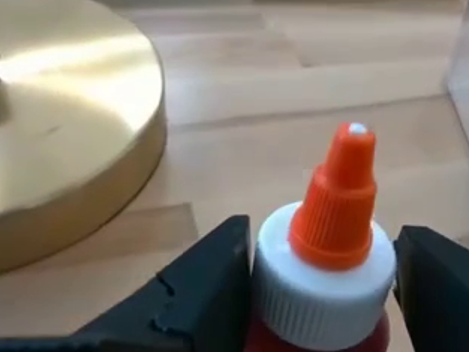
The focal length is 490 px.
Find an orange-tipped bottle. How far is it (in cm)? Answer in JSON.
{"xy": [324, 268], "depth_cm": 8.9}
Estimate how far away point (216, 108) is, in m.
0.26
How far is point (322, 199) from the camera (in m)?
0.09
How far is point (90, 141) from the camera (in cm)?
18.8
